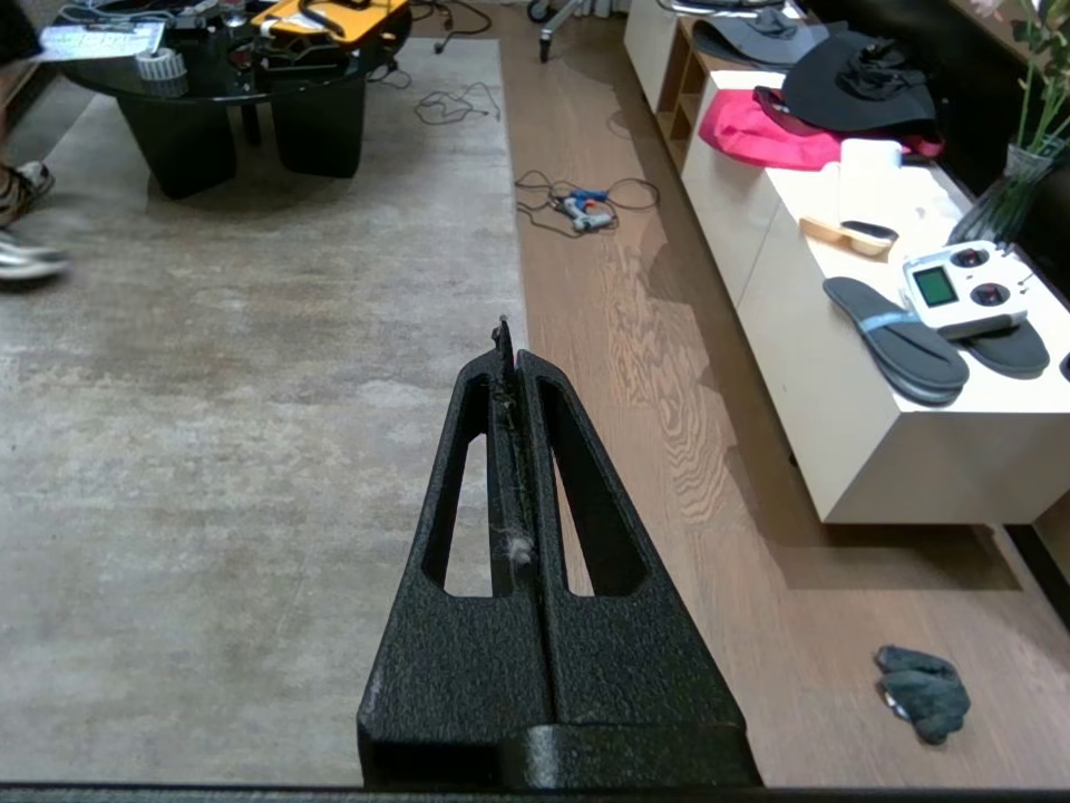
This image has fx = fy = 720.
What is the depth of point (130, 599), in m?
1.241
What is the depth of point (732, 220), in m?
1.663
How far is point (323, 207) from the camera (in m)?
2.037
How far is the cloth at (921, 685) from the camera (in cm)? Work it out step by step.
Real size ≈ 11.7 cm
Edges: (895, 714), (946, 660)
Apparent size = sqrt((946 - 895)^2 + (714 - 660)^2) = 74 px
Depth = focal length * real size / apparent size = 720 * 11.7 / 74 = 113.8 cm
